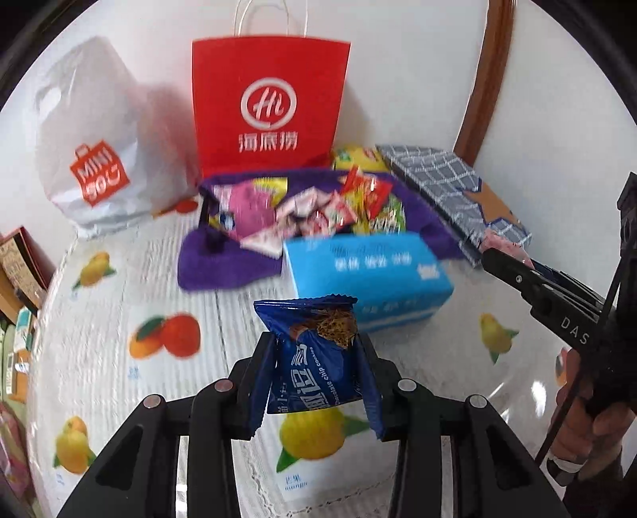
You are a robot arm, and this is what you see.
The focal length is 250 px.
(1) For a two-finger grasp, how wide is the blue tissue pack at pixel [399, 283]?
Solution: Looks like 0.092 metres.
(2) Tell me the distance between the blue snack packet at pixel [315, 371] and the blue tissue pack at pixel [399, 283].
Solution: Straight line: 0.130 metres.
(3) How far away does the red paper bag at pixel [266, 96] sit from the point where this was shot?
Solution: Looks like 0.284 metres.
